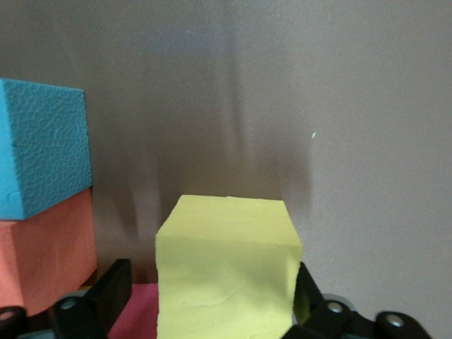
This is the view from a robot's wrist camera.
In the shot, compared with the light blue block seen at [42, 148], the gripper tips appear lower.
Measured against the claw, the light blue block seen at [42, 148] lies left.
